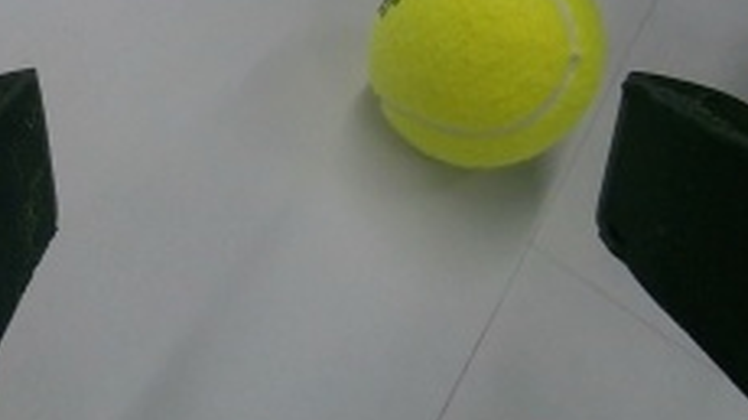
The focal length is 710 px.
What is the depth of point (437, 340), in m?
0.197
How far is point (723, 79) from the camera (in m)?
0.279
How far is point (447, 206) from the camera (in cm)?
22.1
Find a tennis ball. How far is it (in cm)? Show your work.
Position in the image: (486, 47)
Edge pixels: (380, 106), (593, 0)
Apparent size = sqrt((593 - 380)^2 + (106 - 0)^2) = 238 px
Real size: about 6.3 cm
Depth = focal length * real size / apparent size = 710 * 6.3 / 238 = 18.8 cm
